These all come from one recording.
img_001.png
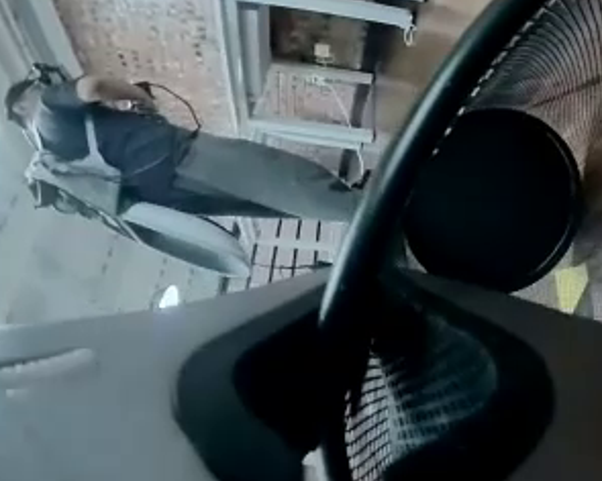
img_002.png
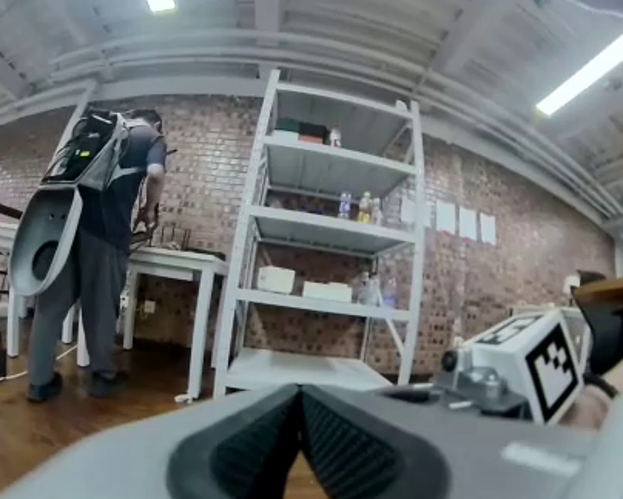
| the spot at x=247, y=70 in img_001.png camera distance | 119.9 cm |
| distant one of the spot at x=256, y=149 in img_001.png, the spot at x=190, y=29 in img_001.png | The spot at x=190, y=29 in img_001.png |
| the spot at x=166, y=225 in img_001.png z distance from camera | 91.9 cm |
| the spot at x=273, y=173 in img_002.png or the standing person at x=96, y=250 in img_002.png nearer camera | The standing person at x=96, y=250 in img_002.png |
